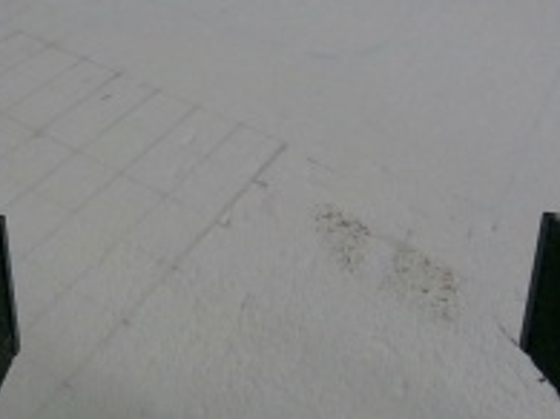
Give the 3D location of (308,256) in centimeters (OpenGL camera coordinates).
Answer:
(0.8, -1.5, -19.5)

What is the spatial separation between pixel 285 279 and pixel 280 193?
37 mm

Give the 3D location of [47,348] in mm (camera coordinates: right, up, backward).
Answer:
(-62, -37, -160)

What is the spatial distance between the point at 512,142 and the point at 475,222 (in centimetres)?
5.1

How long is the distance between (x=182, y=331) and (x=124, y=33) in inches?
6.40

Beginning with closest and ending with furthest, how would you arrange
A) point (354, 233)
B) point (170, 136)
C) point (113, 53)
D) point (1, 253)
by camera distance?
point (1, 253)
point (354, 233)
point (170, 136)
point (113, 53)

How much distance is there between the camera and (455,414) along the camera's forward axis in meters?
0.163

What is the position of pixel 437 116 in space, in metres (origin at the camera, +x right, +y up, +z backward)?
(0.061, 0.037, -0.255)

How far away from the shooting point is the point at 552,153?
24.6 cm

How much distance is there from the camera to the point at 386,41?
0.294 metres

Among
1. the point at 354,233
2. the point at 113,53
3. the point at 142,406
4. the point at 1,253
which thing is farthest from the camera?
the point at 113,53

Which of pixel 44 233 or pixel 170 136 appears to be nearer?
pixel 44 233

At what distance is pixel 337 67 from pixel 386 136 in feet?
0.159

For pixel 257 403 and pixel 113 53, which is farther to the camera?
pixel 113 53

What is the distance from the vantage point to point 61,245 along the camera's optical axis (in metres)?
0.185

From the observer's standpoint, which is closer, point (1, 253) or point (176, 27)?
point (1, 253)

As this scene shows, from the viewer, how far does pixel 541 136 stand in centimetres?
25.3

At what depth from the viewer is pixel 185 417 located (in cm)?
15.2

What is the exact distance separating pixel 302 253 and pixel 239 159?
0.048 m

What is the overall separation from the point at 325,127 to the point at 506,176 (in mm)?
67

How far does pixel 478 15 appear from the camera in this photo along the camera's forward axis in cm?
32.1

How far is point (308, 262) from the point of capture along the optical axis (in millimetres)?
193

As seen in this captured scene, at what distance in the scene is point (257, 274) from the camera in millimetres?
187
